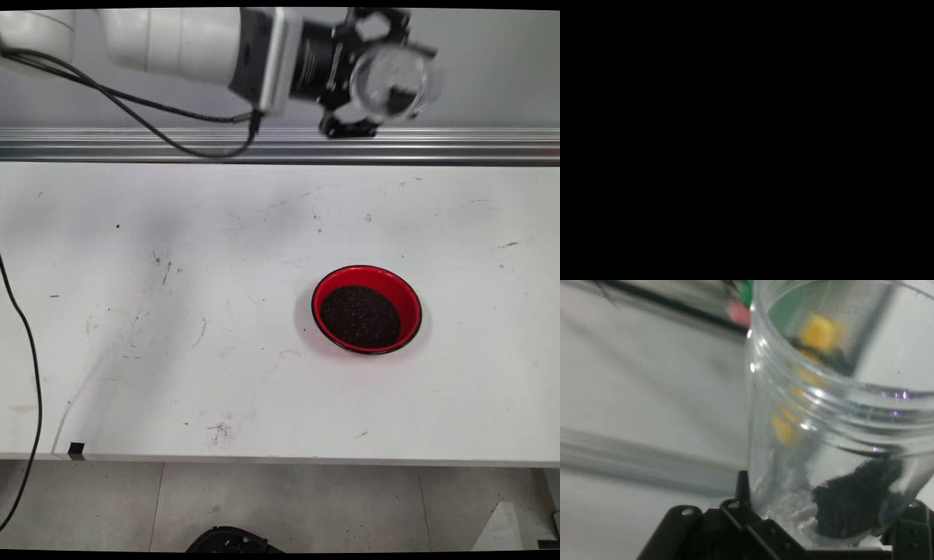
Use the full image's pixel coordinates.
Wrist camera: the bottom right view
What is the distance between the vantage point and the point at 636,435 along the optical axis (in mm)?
1104

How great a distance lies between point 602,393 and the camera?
1.210 meters

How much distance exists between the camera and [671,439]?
1165 mm

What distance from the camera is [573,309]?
1.660 m

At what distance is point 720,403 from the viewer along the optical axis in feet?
4.970

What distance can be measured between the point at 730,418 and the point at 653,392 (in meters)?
0.299

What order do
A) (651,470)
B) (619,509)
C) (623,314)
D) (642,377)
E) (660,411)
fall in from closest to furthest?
(619,509)
(651,470)
(660,411)
(642,377)
(623,314)

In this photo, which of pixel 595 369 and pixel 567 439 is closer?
pixel 567 439

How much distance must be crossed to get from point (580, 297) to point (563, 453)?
117.9 centimetres

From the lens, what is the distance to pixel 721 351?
80.45 inches

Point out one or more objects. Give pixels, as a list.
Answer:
- jar [843,425]

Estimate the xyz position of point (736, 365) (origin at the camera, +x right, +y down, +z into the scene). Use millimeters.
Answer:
(-54, -288, 1972)

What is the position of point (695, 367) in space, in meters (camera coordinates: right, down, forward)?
(-0.234, -0.238, 1.709)

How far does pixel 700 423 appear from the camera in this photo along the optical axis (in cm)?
131.3

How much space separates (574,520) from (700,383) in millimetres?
890

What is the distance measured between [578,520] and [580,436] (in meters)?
0.251

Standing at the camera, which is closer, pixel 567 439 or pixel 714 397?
pixel 567 439

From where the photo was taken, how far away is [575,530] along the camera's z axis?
0.775 metres
